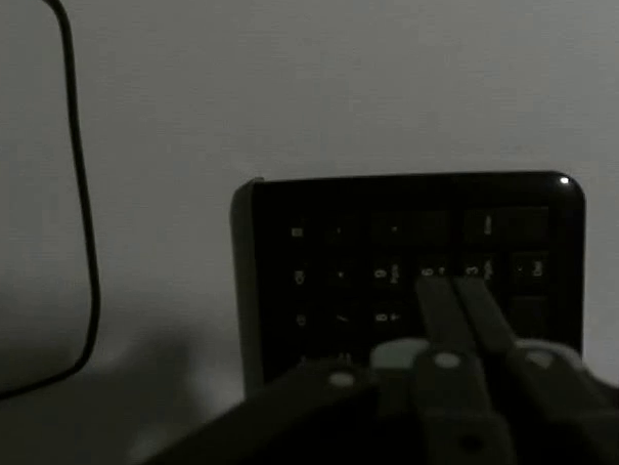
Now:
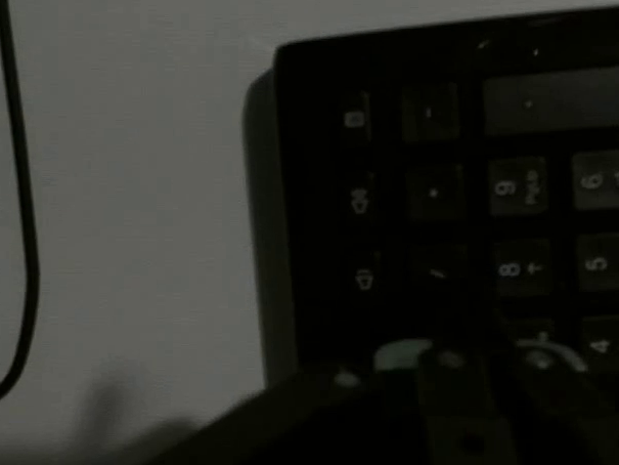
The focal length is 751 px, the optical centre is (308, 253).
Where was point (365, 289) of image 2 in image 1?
[301, 325]
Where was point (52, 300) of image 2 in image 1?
[108, 313]
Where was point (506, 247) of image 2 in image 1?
[380, 305]
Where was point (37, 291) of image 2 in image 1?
[99, 307]
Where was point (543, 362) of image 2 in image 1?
on the gripper
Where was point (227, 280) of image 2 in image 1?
[219, 306]
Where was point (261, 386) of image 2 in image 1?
[239, 368]
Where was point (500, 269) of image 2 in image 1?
[376, 317]
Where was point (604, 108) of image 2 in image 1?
[435, 232]
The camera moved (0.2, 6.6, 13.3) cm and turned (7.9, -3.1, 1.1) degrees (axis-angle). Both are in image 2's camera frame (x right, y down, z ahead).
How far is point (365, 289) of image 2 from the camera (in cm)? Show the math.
In image 1: (301, 325)
Lens distortion: small
Corrected for the turn = (301, 325) rotated by (-7.9, 3.1, -1.1) degrees = (344, 431)
Parallax in y = 431 - 289 = 142 px
Pixels from centre = 431 - 253 = 178 px
Depth = (focal length × move down - pixels from centre × move ahead) / parallax = (751 × 6.6 - 178 × 13.3) / 142 = (4956.6 - 2367.4) / 142 = 2589.2 / 142 = 18.2 cm
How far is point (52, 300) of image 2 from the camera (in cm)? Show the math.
In image 1: (108, 313)
Lens distortion: small
Corrected for the turn = (108, 313) rotated by (-7.9, 3.1, -1.1) degrees = (149, 421)
Parallax in y = 421 - 300 = 121 px
Pixels from centre = 421 - 253 = 168 px
Depth = (focal length × move down - pixels from centre × move ahead) / parallax = (751 × 6.6 - 168 × 13.3) / 121 = (4956.6 - 2234.4) / 121 = 2722.2 / 121 = 22.5 cm
